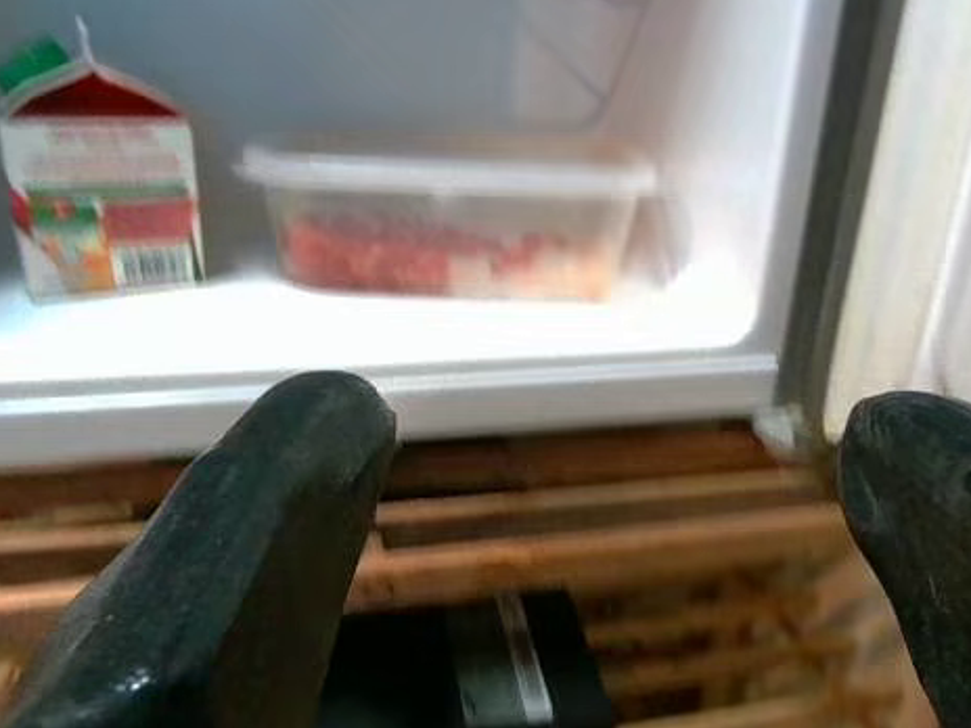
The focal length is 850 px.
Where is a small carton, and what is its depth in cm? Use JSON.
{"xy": [95, 145], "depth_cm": 33.4}
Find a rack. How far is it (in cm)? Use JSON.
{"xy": [662, 505], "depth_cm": 31.7}
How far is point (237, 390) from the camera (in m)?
0.30
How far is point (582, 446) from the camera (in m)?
0.35
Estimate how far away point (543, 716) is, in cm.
40.6
